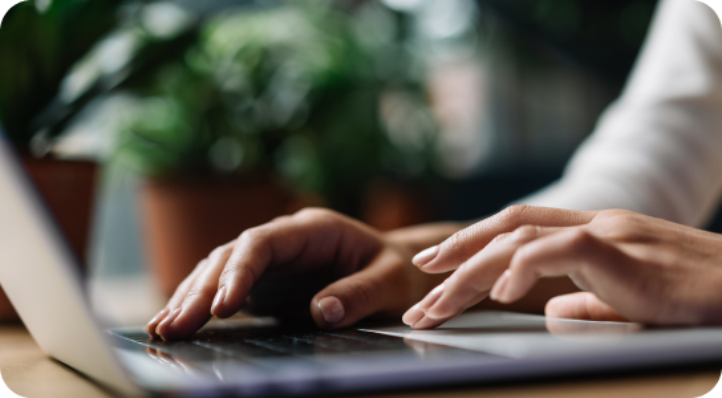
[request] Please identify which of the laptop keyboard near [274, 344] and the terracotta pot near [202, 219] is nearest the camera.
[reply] the laptop keyboard
